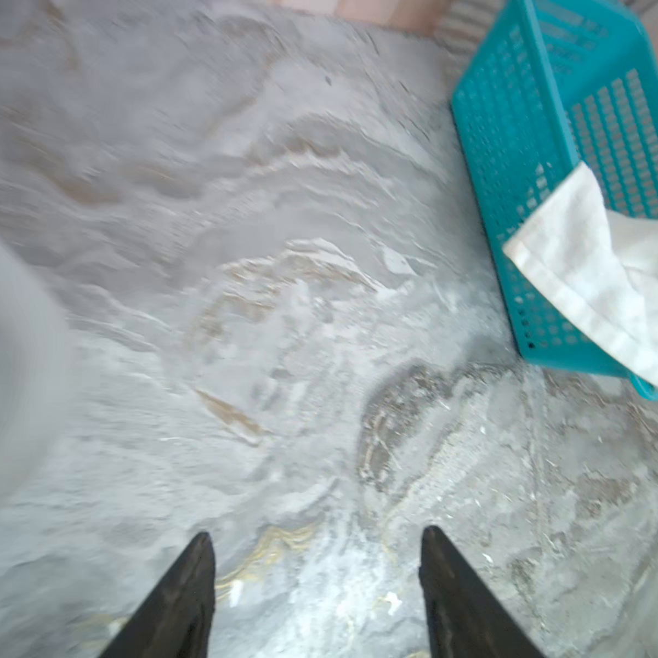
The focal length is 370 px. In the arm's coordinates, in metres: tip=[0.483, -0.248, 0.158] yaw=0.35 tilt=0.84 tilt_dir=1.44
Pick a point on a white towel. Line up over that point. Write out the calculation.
White towel: at (644, 282)
Going straight down, the gripper lands at: (202, 488)
Error right in the picture ≈ 0.293 m
Error up in the picture ≈ 0.132 m
Picture right, in the arm's axes = (cos(yaw), sin(yaw)) = (cos(0.35), sin(0.35)) = (0.939, 0.343)
Picture up, in the arm's axes = (-sin(yaw), cos(yaw)) = (-0.343, 0.939)
Move = error right × picture right + error up × picture up = 0.293 × (0.939, 0.343) + 0.132 × (-0.343, 0.939) = (0.230, 0.224) m
New position = tip + move = (0.483, -0.248) + (0.230, 0.224) = (0.713, -0.024) m
Distance to move = √(0.230² + 0.224²) = 0.321 m
Lined up to begin with (within 0.02 m)? 0.321 ≥ 0.02, so no
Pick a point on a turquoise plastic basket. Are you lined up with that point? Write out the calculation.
Turquoise plastic basket: at (527, 97)
Going straight down, the gripper lands at: (202, 488)
Error right in the picture ≈ 0.224 m
Error up in the picture ≈ 0.281 m
Picture right, in the arm's axes = (cos(yaw), sin(yaw)) = (cos(0.35), sin(0.35)) = (0.939, 0.343)
Picture up, in the arm's axes = (-sin(yaw), cos(yaw)) = (-0.343, 0.939)
Move = error right × picture right + error up × picture up = 0.224 × (0.939, 0.343) + 0.281 × (-0.343, 0.939) = (0.114, 0.341) m
New position = tip + move = (0.483, -0.248) + (0.114, 0.341) = (0.597, 0.093) m
Distance to move = √(0.114² + 0.341²) = 0.360 m
Lined up (within 0.02 m)? 0.360 ≥ 0.02, so no
